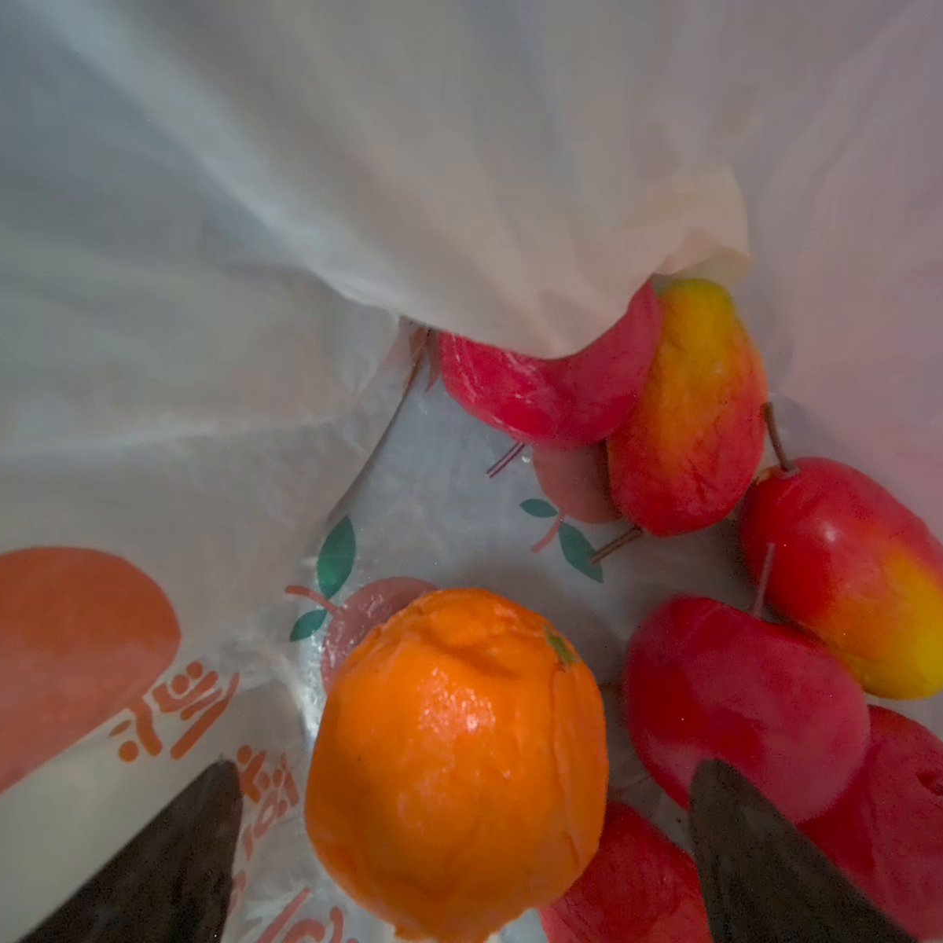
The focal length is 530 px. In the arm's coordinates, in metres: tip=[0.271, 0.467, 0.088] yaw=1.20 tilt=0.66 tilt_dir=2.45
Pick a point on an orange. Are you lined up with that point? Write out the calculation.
Orange: pixel (456, 761)
Spot straight below the gripper: (459, 772)
Gap right in the image ≈ -0.001 m
Gap up in the image ≈ 0.002 m
Image right, in the arm's axes = (cos(yaw), sin(yaw)) = (cos(1.20), sin(1.20)) = (0.362, 0.932)
Image up, in the arm's axes = (-sin(yaw), cos(yaw)) = (-0.932, 0.362)
Move = gap right × image right + gap up × image up = -0.001 × (0.362, 0.932) + 0.002 × (-0.932, 0.362) = (-0.002, 0.000) m
Target = tip + move = (0.271, 0.467) + (-0.002, 0.000) = (0.269, 0.467) m
Distance to move = √((-0.002)² + 0.000²) = 0.002 m
Lined up (within 0.02 m)? 0.002 < 0.02, so yes
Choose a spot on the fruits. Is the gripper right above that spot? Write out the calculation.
Fruits: pixel (744, 702)
Spot straight below the gripper: (459, 772)
Gap right in the image ≈ 0.076 m
Gap up in the image ≈ 0.006 m
Image right, in the arm's axes = (cos(yaw), sin(yaw)) = (cos(1.20), sin(1.20)) = (0.362, 0.932)
Image up, in the arm's axes = (-sin(yaw), cos(yaw)) = (-0.932, 0.362)
Move = gap right × image right + gap up × image up = 0.076 × (0.362, 0.932) + 0.006 × (-0.932, 0.362) = (0.022, 0.073) m
Target = tip + move = (0.271, 0.467) + (0.022, 0.073) = (0.293, 0.540) m
Distance to move = √(0.022² + 0.073²) = 0.076 m
Lined up (within 0.02 m)? 0.076 ≥ 0.02, so no
